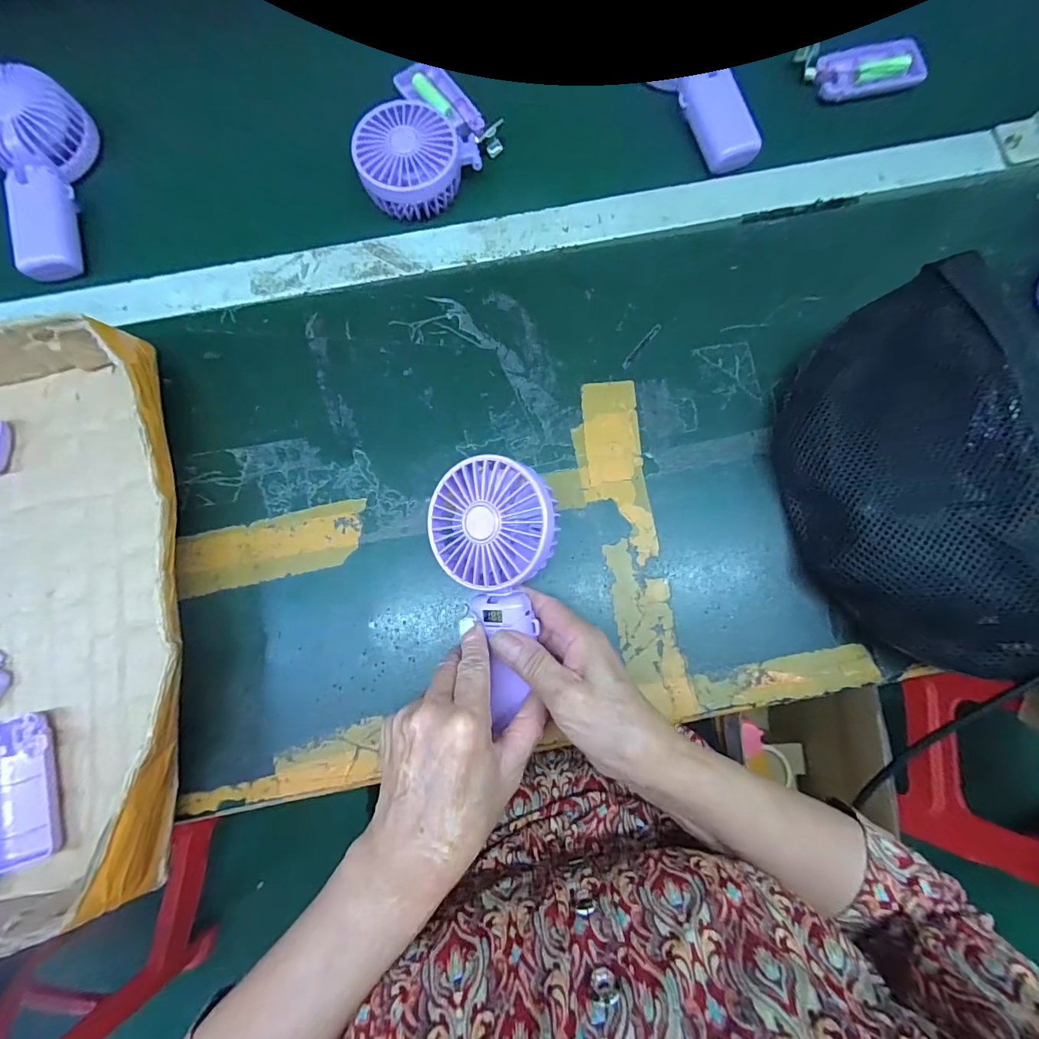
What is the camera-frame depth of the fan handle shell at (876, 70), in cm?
42.2
